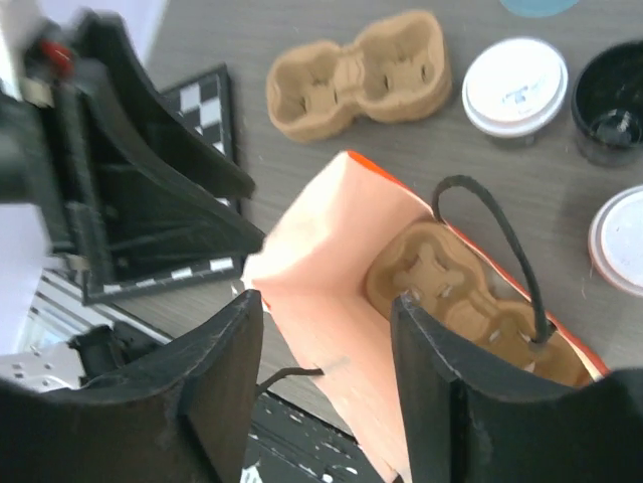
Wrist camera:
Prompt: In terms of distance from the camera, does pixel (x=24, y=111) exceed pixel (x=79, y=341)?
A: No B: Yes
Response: A

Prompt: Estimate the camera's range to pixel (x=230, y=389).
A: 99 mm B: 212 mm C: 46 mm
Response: A

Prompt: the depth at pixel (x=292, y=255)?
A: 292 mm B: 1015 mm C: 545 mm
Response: A

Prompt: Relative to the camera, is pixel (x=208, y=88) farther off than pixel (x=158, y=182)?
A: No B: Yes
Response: B

